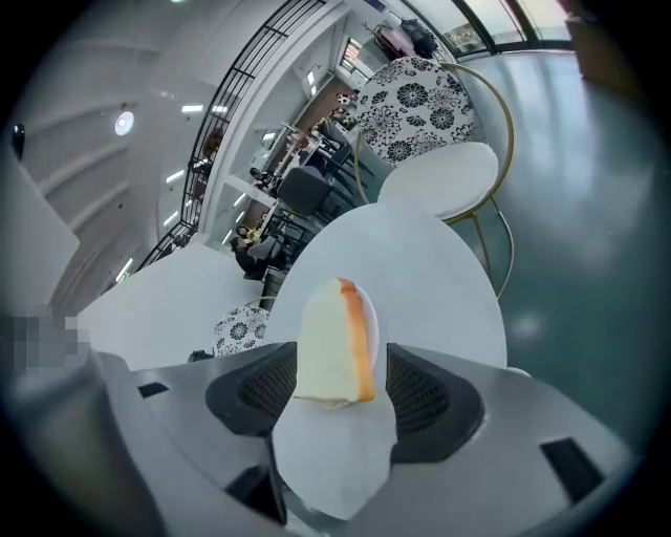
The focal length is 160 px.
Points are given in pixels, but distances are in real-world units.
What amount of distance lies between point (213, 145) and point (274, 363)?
17.360 feet

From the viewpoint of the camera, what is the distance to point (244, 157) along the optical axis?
3.565 meters

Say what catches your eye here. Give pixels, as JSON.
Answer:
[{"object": "bread slice", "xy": [336, 341]}]

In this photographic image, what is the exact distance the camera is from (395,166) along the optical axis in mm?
540

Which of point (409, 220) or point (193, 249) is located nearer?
point (409, 220)

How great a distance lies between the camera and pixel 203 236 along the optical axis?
431.3cm

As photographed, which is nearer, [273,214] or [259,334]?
[259,334]

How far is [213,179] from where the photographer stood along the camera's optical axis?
3.205 m

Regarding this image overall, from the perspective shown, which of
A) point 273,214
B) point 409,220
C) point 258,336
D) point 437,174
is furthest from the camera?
point 273,214

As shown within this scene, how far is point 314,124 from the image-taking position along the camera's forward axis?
4.336 metres

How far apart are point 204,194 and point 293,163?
2.628 m

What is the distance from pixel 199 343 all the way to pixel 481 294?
3107mm

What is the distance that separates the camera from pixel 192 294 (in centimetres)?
226.8

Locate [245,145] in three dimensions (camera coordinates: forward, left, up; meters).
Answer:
(3.171, 2.359, 3.213)

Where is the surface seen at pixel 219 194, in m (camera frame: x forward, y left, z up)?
(3.553, 3.221, 2.043)

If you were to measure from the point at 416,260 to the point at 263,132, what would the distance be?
560.6cm

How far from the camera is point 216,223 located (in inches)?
176.18

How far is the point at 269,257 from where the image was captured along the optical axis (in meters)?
2.325
